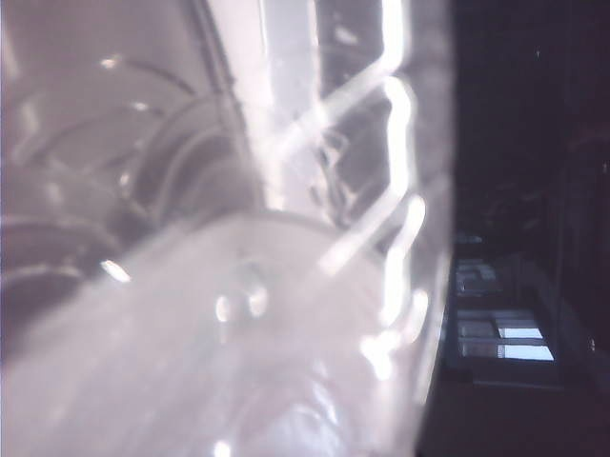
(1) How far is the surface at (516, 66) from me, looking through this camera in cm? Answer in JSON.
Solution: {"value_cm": 42.5}
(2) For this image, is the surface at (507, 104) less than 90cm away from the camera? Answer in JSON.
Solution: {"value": true}
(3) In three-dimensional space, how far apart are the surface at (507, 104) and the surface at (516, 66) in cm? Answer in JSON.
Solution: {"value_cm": 3.6}
